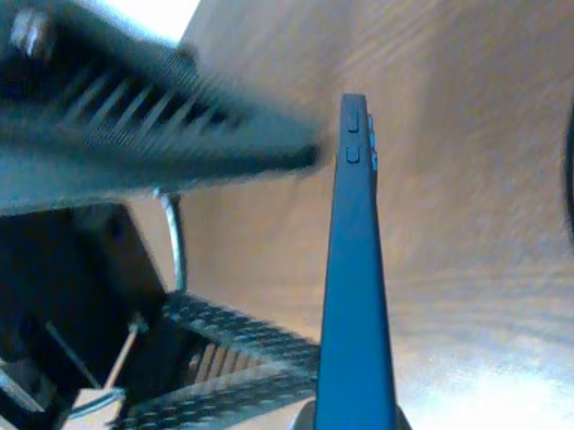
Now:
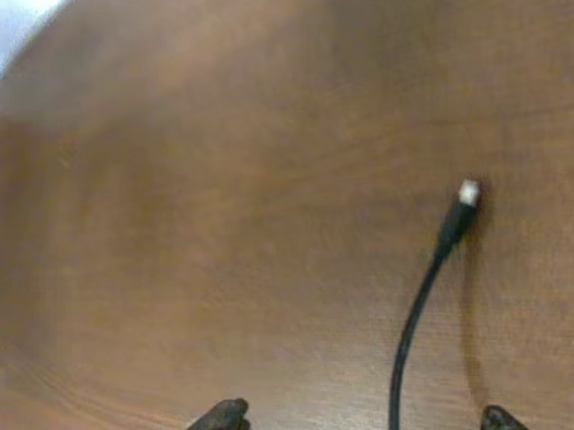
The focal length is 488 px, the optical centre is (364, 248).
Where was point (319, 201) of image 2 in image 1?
[477, 7]
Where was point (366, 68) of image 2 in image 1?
out of view
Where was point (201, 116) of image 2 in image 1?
out of view
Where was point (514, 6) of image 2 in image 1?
out of view
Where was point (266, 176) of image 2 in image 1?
[419, 7]
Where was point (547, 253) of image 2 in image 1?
out of view
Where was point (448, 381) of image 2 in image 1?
out of view
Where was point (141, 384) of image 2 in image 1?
[304, 263]
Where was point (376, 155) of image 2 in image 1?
out of view
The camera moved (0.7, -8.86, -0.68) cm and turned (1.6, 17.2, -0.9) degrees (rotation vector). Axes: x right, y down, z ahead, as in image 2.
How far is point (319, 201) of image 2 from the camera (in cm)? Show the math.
Match in image 1: (477, 7)
Lens distortion: small
With the camera's turn undone = (477, 7) rotated by (-1.6, -17.2, 0.9) degrees = (332, 30)
Disparity in y = 30 - 201 = -171 px
Pixels from centre = 30 - 248 = -218 px
Depth = (focal length × move down - pixels from centre × move ahead) / disparity = (488 × (-8.86) - (-218) × (-0.68)) / (-171) = (-4323.68 - 148.24) / (-171) = -4471.92 / (-171) = 26.2 cm
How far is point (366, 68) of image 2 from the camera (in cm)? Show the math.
Match in image 1: out of view, so can't triangulate
Estimated depth ≈ 23.6 cm
